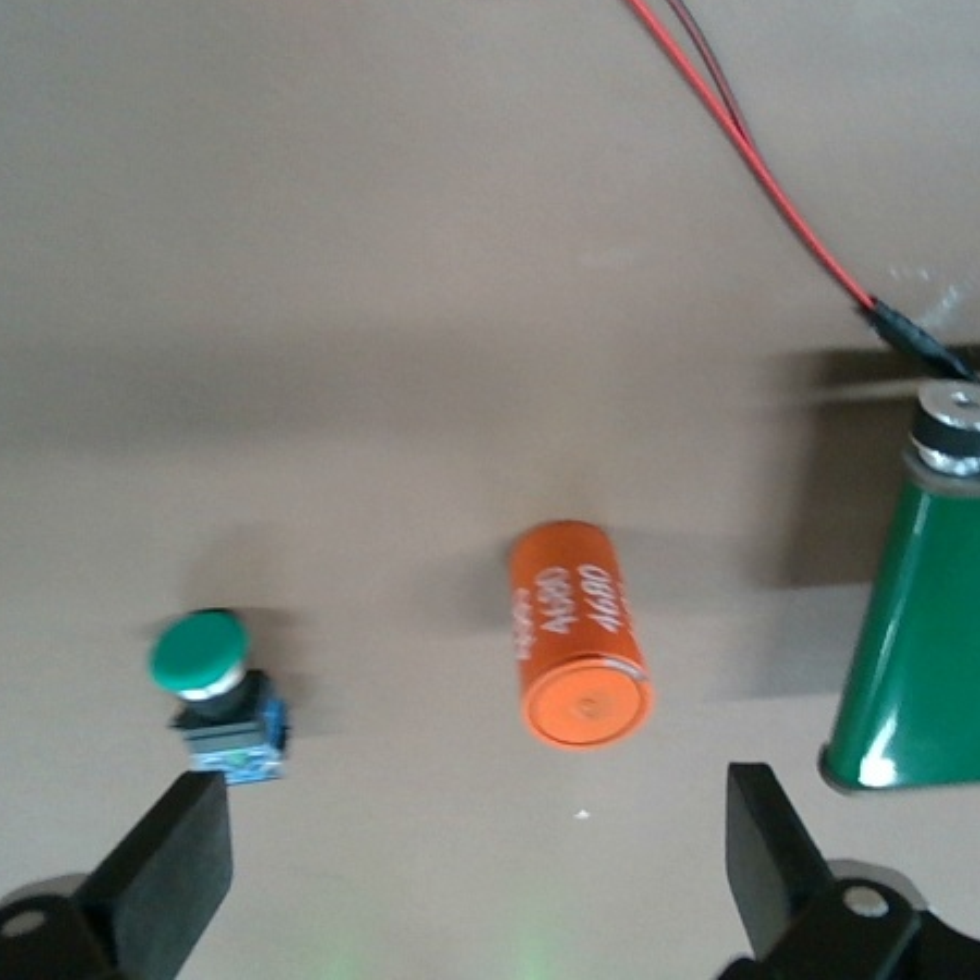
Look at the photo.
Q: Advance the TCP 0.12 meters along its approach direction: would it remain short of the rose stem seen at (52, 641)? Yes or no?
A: No rose stem in view
